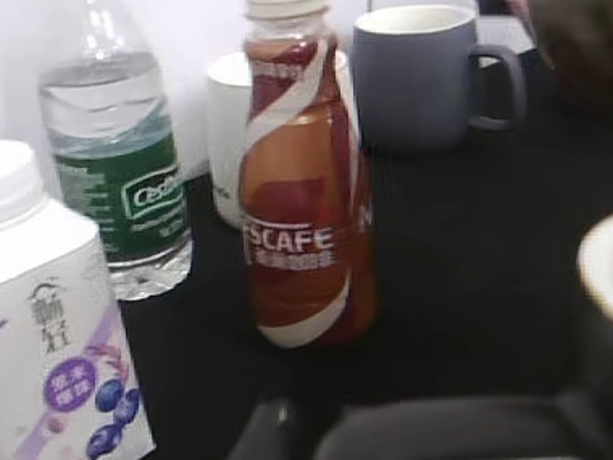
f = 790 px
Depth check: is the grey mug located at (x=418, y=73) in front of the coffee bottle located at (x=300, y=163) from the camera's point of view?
No
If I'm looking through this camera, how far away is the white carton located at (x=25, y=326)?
Roughly 0.240 m
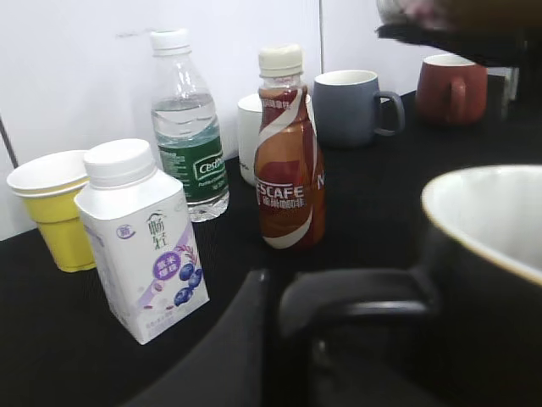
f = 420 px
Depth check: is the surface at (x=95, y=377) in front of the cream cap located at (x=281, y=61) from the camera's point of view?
Yes
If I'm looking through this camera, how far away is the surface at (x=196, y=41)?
Roughly 0.468 m
